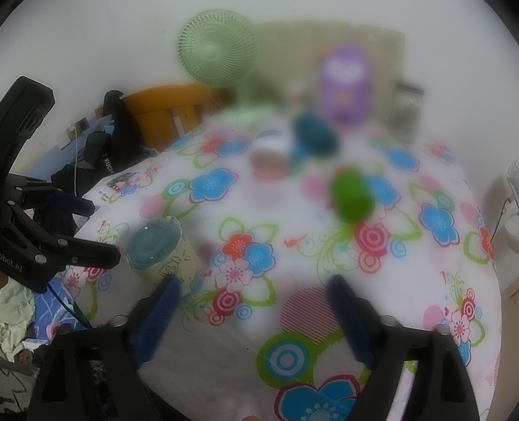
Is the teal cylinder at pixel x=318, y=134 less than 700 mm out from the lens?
yes
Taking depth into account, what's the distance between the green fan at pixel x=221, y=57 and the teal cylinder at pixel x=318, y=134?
Estimated: 287 mm.
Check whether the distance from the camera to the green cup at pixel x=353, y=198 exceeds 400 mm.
no
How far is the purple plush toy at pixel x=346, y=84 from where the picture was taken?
The camera is 415 mm from the purple plush toy at pixel x=346, y=84.
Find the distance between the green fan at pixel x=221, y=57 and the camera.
380 mm from the camera.
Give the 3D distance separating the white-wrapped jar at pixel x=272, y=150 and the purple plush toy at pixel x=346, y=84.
About 318 mm apart.
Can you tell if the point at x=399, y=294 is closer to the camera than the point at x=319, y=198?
yes
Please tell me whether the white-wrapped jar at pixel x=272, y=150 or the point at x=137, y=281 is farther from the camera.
The white-wrapped jar at pixel x=272, y=150 is further away.
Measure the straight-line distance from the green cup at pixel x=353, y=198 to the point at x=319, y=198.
~69 mm
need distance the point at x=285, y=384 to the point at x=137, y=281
I get 204 mm.
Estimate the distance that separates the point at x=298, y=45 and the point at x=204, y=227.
They're about 558 mm apart.
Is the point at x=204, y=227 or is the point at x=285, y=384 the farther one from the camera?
the point at x=204, y=227
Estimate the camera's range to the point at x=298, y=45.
Estimated at 463 mm.
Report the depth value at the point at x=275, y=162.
Maybe 308 mm.
